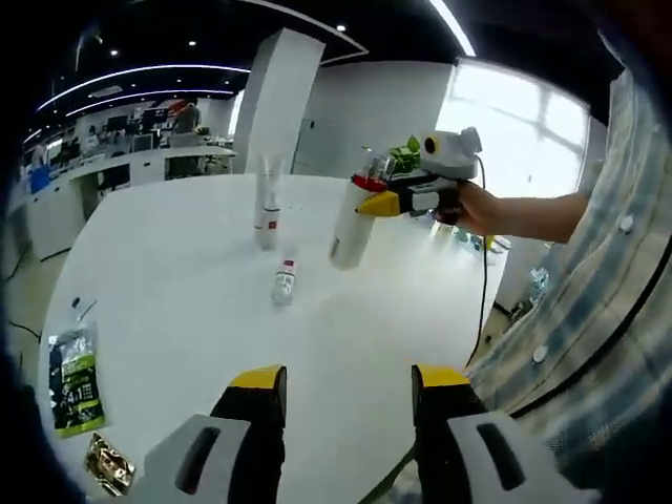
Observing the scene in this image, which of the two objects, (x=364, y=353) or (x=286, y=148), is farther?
(x=286, y=148)

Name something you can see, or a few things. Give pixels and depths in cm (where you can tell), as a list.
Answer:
- round white table (168,284): 26.1 cm
- tall white tube (268,205): 38.0 cm
- gold wrapper (105,462)
- green snack packet (71,378)
- small clear bottle (284,281)
- potted plant (405,153)

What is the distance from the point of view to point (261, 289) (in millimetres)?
320

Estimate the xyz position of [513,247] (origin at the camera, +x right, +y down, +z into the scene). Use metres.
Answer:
(1.651, -0.182, 1.719)

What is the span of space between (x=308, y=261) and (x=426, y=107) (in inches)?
104.92

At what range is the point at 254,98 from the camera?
6.393 ft

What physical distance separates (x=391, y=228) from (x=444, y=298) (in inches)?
14.47

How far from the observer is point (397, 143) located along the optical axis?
7.858 feet

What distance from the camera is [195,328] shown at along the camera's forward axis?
0.727 ft

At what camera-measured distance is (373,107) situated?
2.424 metres

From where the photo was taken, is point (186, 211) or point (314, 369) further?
point (186, 211)

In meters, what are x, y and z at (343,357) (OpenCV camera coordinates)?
(-0.002, 0.111, 0.253)

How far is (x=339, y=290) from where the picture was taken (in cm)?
36.8

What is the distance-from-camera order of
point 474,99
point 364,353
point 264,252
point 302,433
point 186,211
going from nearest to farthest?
1. point 302,433
2. point 364,353
3. point 264,252
4. point 186,211
5. point 474,99

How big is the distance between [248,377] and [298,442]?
12.8 cm

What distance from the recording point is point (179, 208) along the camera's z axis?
1.603ft

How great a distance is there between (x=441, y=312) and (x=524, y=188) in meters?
2.206

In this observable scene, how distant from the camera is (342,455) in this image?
0.148m
